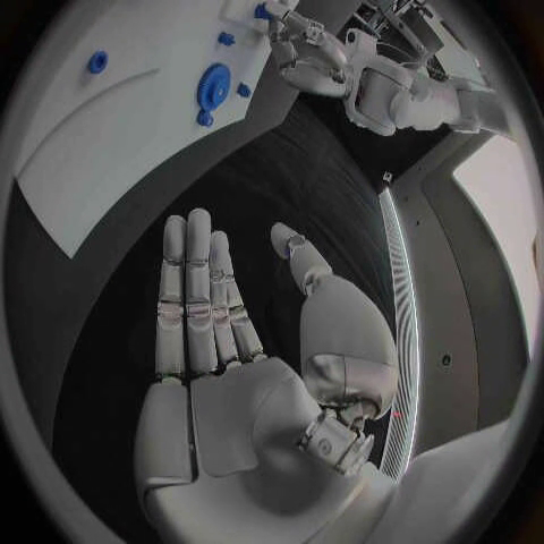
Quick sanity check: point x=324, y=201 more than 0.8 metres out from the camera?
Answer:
yes
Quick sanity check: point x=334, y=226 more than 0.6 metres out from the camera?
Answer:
yes
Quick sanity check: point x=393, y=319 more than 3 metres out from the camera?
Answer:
no
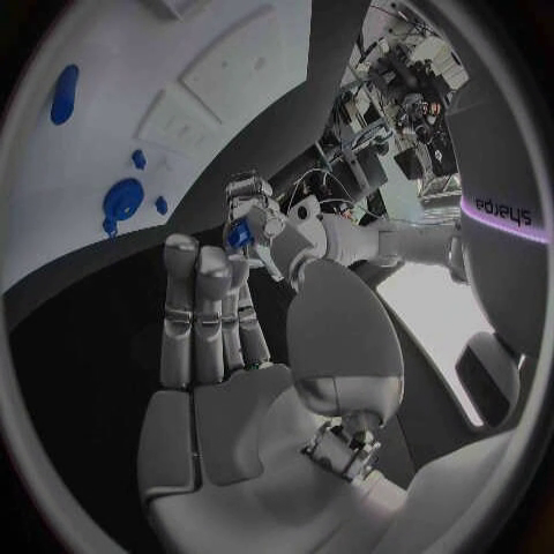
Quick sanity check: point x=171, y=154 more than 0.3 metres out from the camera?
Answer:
no
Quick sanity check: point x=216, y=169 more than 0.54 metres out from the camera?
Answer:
no
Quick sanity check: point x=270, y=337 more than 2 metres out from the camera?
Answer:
no
